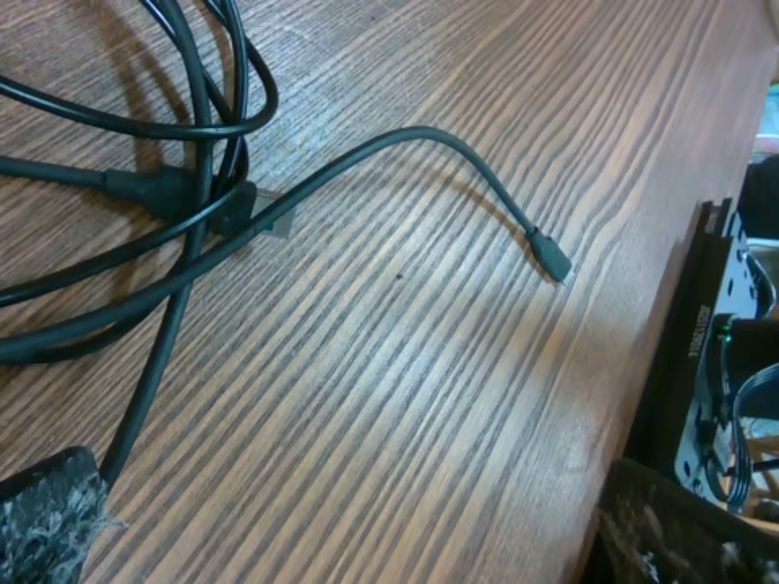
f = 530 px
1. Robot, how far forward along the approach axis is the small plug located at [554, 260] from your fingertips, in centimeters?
17.0
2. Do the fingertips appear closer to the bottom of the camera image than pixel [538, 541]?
no
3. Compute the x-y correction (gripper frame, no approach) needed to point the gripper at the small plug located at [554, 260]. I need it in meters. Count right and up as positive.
[+0.097, -0.028]
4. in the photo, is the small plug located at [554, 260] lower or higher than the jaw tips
higher
